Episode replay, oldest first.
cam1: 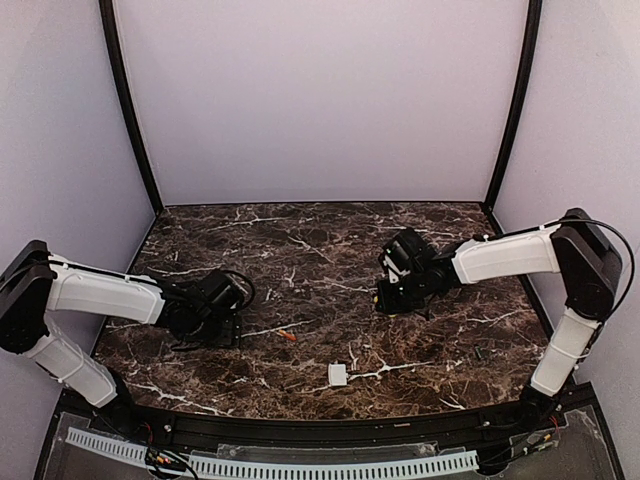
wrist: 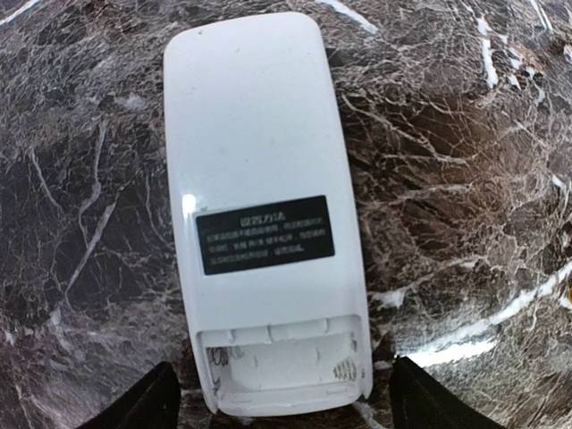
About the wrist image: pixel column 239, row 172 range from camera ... 8 centimetres
